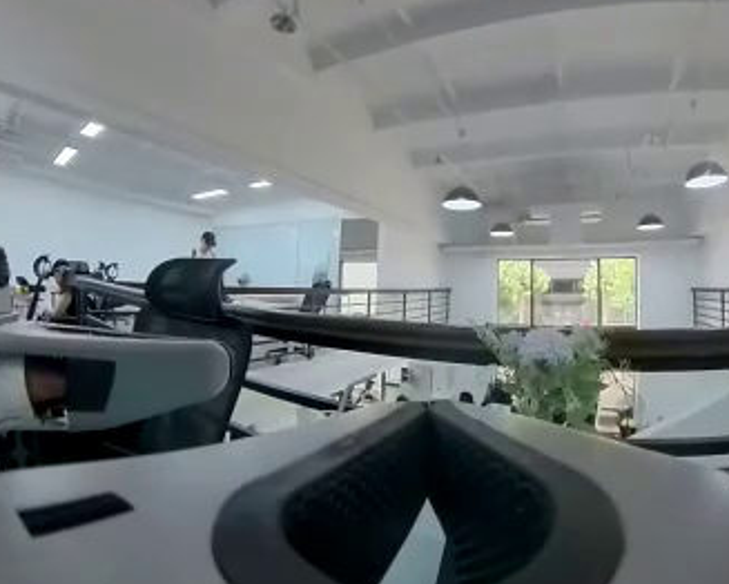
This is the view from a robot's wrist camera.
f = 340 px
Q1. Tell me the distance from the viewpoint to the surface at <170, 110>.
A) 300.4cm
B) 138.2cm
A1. A

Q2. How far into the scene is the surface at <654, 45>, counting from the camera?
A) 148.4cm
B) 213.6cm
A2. B

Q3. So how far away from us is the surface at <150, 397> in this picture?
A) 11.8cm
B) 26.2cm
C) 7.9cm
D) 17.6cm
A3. A

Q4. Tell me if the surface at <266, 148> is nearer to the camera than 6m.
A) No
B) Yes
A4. B

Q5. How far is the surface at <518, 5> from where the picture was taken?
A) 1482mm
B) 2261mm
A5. B

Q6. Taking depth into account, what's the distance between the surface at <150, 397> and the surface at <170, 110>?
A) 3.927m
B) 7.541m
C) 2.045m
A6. A

